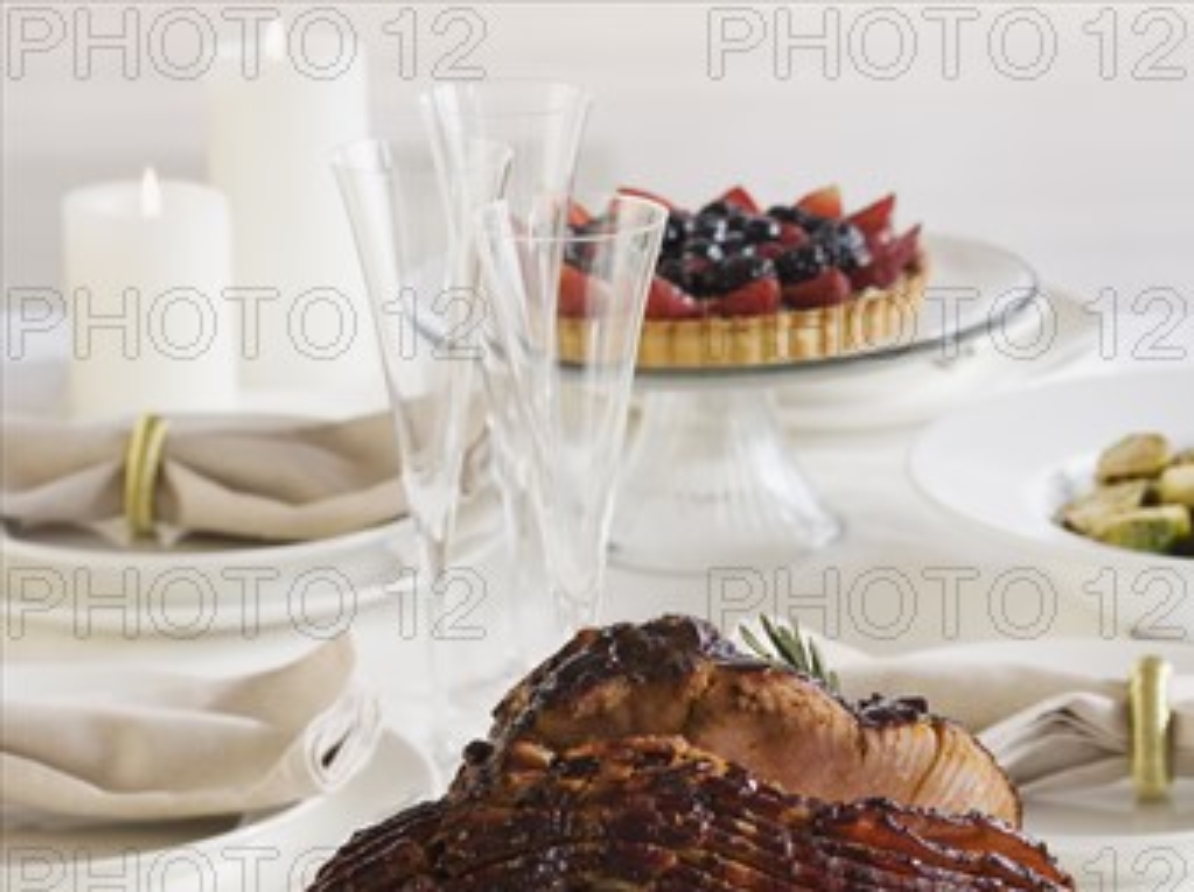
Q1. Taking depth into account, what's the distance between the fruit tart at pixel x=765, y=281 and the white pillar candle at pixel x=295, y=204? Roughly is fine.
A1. 0.5 m.

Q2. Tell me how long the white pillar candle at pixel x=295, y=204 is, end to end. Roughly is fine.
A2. 0.2 m.

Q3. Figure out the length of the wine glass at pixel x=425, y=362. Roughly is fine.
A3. 0.2 m.

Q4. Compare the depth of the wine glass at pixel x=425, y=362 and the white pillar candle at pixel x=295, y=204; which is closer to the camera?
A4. The wine glass.

